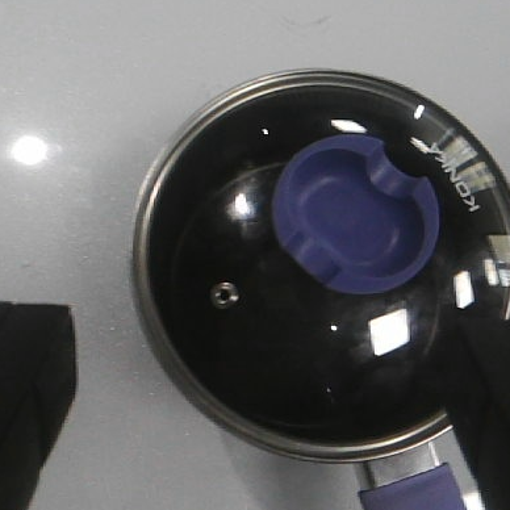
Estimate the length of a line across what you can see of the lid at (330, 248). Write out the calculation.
Real size ~ 17.2 cm
Edge pixels: (219, 422), (428, 98)
Size in pixels = sqrt((428 - 219)**2 + (422 - 98)**2) = 386 px
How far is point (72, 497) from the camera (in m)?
0.322
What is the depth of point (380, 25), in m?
0.427
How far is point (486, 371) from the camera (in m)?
0.091
